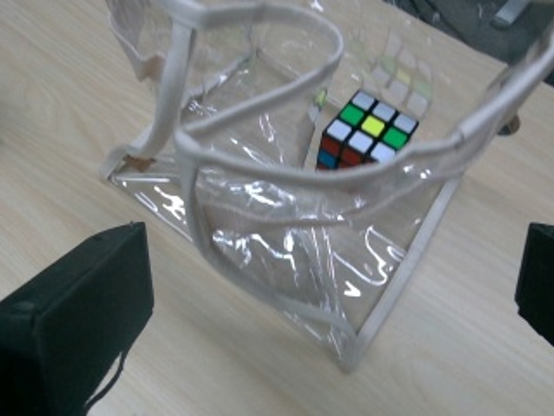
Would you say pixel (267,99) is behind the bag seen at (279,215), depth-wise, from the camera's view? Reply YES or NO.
YES
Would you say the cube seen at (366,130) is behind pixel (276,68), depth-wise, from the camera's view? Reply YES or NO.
NO
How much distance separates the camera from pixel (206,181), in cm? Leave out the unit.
32
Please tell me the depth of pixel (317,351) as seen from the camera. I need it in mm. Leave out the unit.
260
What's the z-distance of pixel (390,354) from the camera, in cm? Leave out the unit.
26
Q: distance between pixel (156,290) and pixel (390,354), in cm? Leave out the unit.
17
